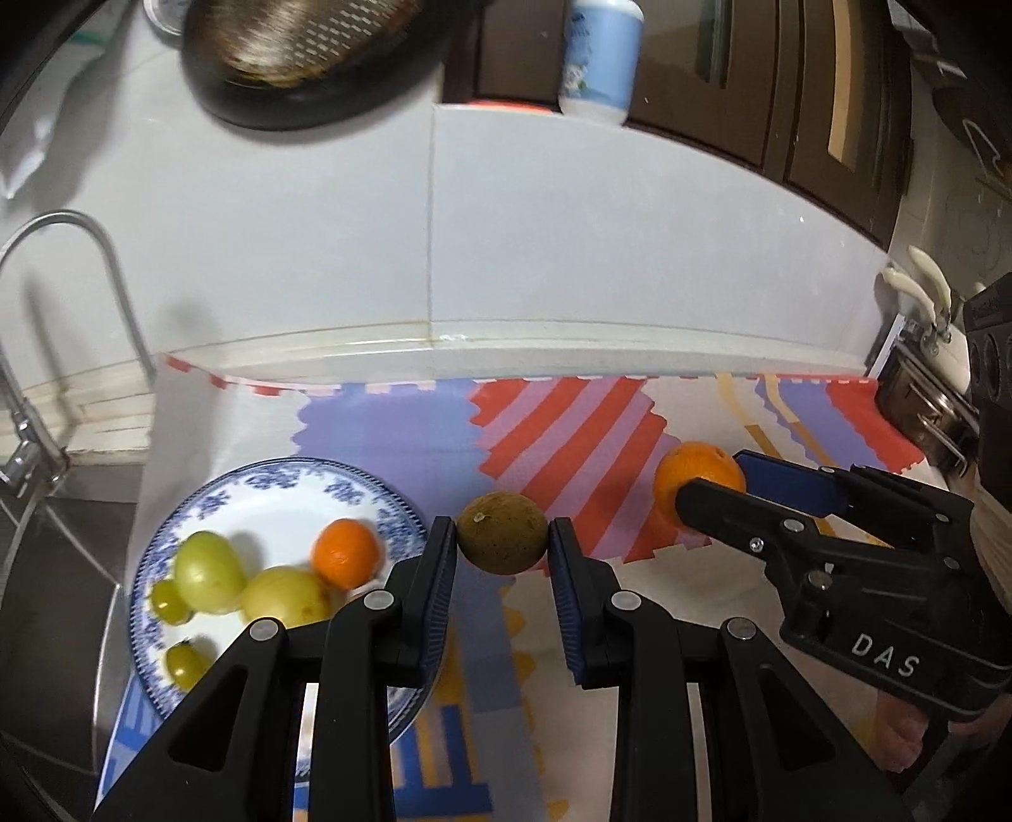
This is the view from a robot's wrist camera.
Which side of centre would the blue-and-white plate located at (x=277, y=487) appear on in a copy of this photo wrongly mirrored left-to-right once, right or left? right
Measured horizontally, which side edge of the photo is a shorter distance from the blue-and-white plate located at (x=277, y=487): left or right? left
